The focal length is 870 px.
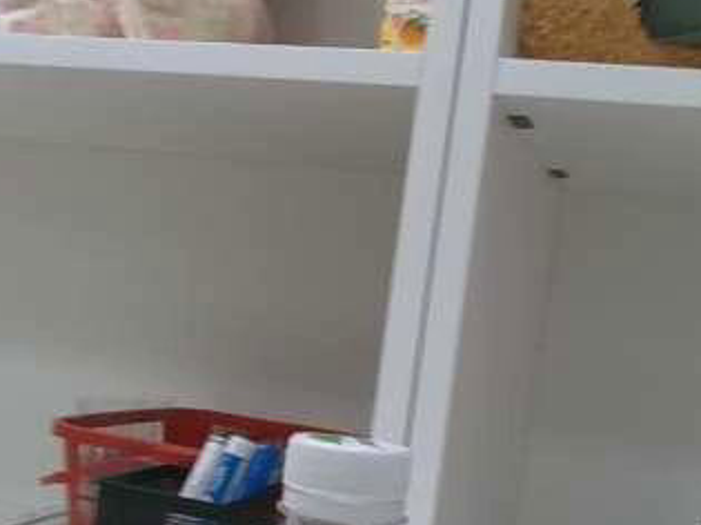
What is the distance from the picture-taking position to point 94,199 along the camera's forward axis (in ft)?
2.63

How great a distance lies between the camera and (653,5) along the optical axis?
21.62 inches

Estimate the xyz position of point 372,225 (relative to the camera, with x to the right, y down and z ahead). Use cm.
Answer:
(1.9, -2.8, 70.2)

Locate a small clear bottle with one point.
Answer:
(346, 521)

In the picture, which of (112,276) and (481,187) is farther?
(112,276)

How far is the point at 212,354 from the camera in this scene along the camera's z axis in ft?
2.44

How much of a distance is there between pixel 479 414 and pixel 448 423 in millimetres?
65

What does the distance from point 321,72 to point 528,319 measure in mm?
226

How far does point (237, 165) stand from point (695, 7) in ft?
1.26

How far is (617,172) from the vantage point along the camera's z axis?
563mm

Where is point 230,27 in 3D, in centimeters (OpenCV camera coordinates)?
(-7.2, -14.3, 56.2)

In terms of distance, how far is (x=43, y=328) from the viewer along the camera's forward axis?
2.655ft

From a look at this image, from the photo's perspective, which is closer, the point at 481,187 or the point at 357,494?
the point at 357,494

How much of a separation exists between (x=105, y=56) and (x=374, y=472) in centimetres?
37.8

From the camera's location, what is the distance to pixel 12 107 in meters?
0.67

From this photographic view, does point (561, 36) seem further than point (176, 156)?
No

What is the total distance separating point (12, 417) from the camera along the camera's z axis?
0.81 metres

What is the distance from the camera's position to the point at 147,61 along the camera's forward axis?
502 mm
